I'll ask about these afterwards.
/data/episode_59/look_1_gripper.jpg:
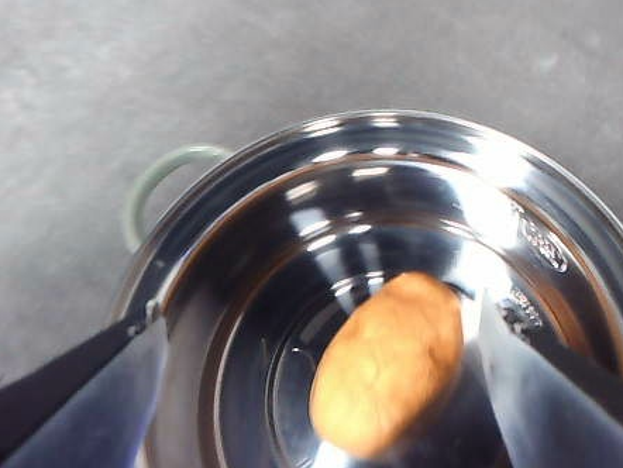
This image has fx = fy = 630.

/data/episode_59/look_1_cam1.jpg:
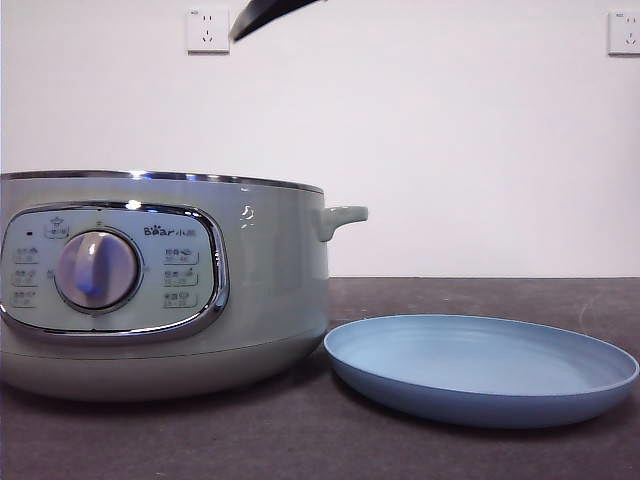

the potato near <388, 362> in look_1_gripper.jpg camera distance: 11.3 inches
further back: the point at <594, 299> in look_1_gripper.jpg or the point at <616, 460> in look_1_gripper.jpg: The point at <594, 299> in look_1_gripper.jpg
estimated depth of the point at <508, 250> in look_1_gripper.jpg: 12.5 inches
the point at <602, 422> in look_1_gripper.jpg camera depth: 3.5 inches
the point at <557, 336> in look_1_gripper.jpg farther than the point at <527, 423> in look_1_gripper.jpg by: 7.8 inches
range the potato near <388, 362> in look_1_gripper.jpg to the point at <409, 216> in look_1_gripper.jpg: 3.4 inches
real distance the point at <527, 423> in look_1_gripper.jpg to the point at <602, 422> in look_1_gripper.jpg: 0.9 inches
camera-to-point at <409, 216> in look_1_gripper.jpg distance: 13.3 inches
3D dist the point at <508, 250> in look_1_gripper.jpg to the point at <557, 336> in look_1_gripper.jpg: 1.8 inches
